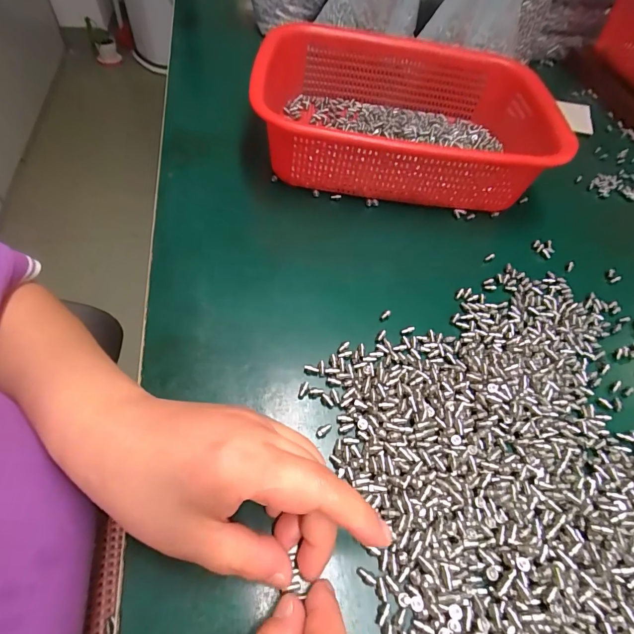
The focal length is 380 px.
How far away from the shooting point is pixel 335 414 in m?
0.24

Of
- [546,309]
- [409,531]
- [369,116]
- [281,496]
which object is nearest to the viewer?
[281,496]

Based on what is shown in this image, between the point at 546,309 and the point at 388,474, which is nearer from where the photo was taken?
the point at 388,474

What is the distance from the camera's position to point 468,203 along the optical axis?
365 mm

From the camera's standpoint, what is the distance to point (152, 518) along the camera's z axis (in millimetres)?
164

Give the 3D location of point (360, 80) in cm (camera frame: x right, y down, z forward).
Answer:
(5.0, -27.5, 44.2)

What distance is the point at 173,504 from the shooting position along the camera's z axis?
160 millimetres

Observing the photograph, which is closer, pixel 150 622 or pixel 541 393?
pixel 150 622

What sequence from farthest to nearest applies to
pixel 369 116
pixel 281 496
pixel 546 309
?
pixel 369 116, pixel 546 309, pixel 281 496

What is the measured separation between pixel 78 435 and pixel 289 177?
27.6 cm

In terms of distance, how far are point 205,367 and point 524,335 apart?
9.32 inches

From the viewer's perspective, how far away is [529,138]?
0.41 meters

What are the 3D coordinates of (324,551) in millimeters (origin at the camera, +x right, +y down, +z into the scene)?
(4, 113, 183)

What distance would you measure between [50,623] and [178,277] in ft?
0.71

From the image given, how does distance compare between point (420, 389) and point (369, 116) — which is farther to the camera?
point (369, 116)

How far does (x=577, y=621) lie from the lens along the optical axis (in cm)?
18.9

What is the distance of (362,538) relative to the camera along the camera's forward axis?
0.17 m

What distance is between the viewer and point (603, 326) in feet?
1.01

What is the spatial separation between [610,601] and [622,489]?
0.06m

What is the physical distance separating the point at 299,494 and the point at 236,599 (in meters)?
0.08

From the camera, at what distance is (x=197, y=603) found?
183 mm

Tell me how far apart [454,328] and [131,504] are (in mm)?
237

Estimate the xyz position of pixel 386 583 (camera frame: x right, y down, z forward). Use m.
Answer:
(0.035, 0.135, 0.193)
